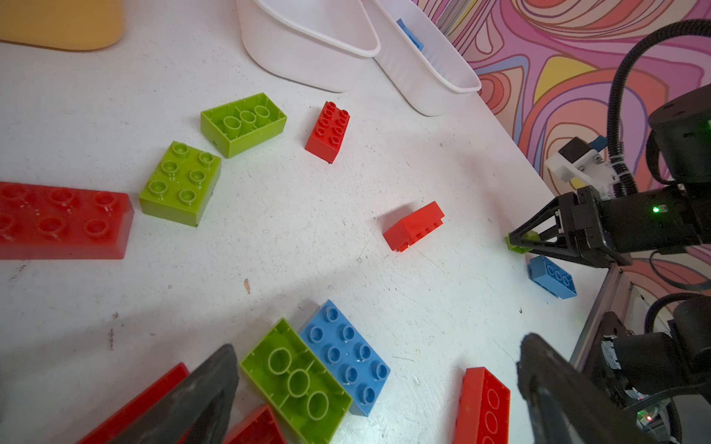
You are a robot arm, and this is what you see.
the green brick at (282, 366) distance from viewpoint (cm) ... 14.4
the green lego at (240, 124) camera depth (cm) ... 20.7
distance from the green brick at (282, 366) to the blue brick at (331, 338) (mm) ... 34
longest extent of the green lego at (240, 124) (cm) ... 6.7
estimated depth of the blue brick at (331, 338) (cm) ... 16.4
